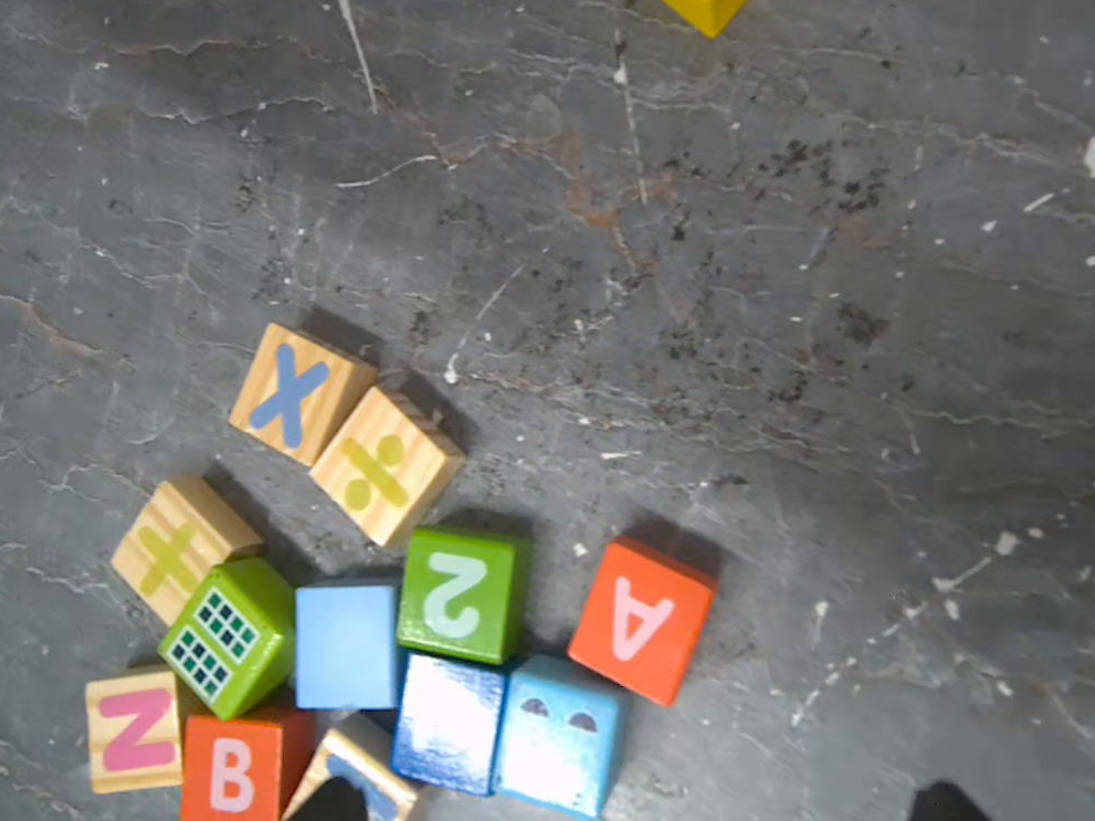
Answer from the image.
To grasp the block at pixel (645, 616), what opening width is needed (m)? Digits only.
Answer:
0.029
